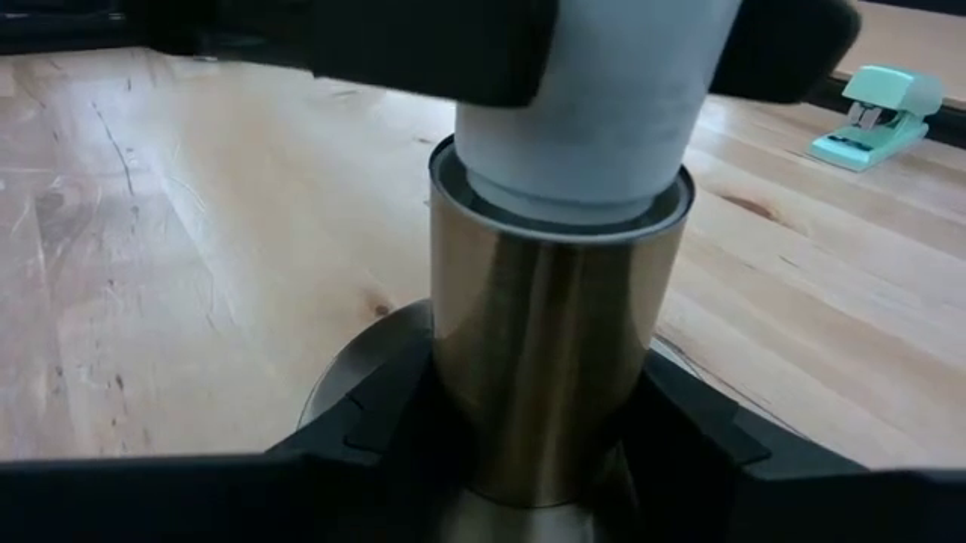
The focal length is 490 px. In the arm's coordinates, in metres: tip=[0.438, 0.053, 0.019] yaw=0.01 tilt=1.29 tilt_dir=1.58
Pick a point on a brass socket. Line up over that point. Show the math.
Brass socket: at (551, 302)
Where the gripper would land: (524, 437)
Offset right in the image ~ -0.002 m
Offset up in the image ~ -0.028 m (as if seen from straight overhead; perspective puts the point's pixel above the landing spot)
Image right, in the arm's axes = (cos(yaw), sin(yaw)) = (cos(0.01), sin(0.01)) = (1.000, 0.010)
Image up, in the arm's axes = (-sin(yaw), cos(yaw)) = (-0.010, 1.000)
Move = offset right * image right + offset up * image up = -0.002 * (1.000, 0.010) + (-0.028) * (-0.010, 1.000) = (-0.002, -0.028) m
Goal = tip + move = (0.438, 0.053) + (-0.002, -0.028) = (0.436, 0.025) m
Length of the move = sqrt((-0.002)**2 + (-0.028)**2) = 0.028 m
Lined up to begin with (within 0.02 m)? 0.028 >= 0.02, so no
